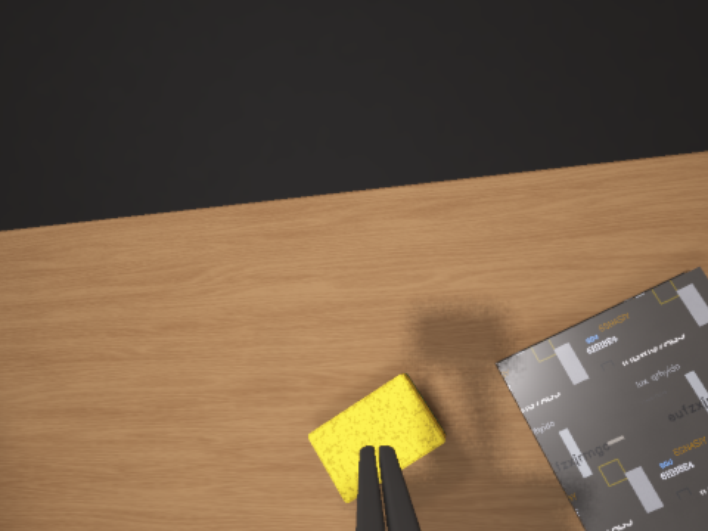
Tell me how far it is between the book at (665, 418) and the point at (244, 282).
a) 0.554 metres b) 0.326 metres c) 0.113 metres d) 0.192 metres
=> b
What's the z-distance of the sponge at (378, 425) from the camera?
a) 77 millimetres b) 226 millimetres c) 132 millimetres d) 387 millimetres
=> d
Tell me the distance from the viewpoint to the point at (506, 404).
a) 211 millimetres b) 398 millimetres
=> b
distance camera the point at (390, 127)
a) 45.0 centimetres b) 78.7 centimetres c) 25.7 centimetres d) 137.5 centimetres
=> d
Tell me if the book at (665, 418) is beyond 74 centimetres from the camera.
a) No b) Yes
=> a
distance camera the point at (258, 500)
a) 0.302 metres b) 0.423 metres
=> b
